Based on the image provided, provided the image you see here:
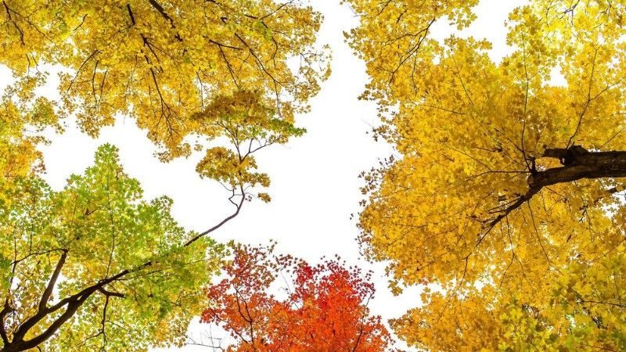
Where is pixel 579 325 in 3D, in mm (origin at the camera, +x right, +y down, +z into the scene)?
(2544, 1423, 3871)

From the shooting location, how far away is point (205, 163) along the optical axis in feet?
26.6

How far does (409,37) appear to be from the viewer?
692 centimetres

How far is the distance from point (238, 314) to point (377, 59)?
9.40 m

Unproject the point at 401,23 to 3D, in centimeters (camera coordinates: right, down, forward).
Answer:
(147, -254, 677)

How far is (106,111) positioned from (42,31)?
310cm

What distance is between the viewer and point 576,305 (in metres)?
3.76

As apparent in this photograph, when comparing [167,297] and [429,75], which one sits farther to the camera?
[429,75]

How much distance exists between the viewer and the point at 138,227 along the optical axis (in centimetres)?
622

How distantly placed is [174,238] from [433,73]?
5.19m

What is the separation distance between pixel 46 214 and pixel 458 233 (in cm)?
625

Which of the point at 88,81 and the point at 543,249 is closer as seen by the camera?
the point at 543,249

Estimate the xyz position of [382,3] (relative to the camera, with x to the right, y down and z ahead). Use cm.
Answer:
(110, -274, 644)

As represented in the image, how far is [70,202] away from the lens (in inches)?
243

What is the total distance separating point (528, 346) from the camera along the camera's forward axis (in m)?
3.50

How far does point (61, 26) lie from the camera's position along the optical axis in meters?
7.71

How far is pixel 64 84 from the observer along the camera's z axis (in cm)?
1191

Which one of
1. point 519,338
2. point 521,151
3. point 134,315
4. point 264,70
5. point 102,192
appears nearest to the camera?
point 519,338

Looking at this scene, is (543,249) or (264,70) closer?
(543,249)

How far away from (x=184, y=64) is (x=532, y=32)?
645 centimetres

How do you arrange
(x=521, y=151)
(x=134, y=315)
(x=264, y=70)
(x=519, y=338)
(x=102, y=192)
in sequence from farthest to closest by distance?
(x=264, y=70), (x=134, y=315), (x=102, y=192), (x=521, y=151), (x=519, y=338)

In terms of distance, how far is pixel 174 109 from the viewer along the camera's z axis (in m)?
12.6

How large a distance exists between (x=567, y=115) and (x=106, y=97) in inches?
464
